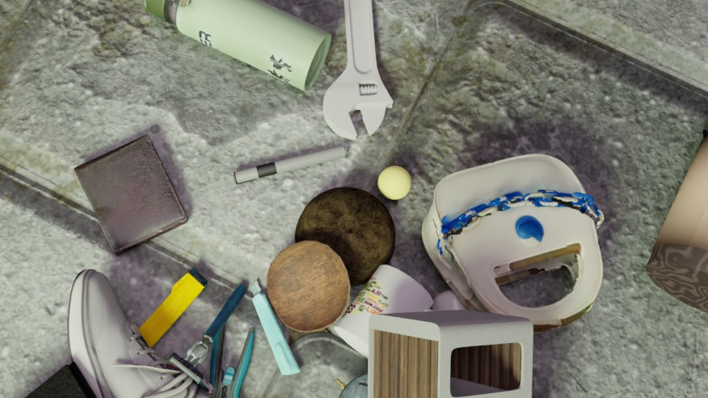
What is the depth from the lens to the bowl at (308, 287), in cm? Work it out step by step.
Opposite edges: (308, 240), (308, 333)
Physical size across the view ~ 10.6 cm
Apparent size = 333 - 240 = 93 px
Focal length ~ 740 px
Depth = focal length * physical size / apparent size = 740 * 10.6 / 93 = 84.3 cm
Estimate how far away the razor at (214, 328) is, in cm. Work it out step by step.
Opposite edges: (248, 283), (179, 367)
Physical size across the view ~ 11.9 cm
Apparent size = sqrt((248 - 179)**2 + (367 - 283)**2) = 109 px
Depth = focal length * physical size / apparent size = 740 * 11.9 / 109 = 80.8 cm
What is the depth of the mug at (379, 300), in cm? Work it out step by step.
Opposite edges: (412, 278), (354, 350)
Physical size across the view ~ 10.4 cm
Apparent size = sqrt((412 - 354)**2 + (350 - 278)**2) = 92 px
Depth = focal length * physical size / apparent size = 740 * 10.4 / 92 = 83.7 cm
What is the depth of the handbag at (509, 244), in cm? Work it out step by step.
Opposite edges: (423, 242), (598, 242)
Physical size across the view ~ 19.6 cm
Apparent size = 598 - 423 = 175 px
Depth = focal length * physical size / apparent size = 740 * 19.6 / 175 = 82.9 cm
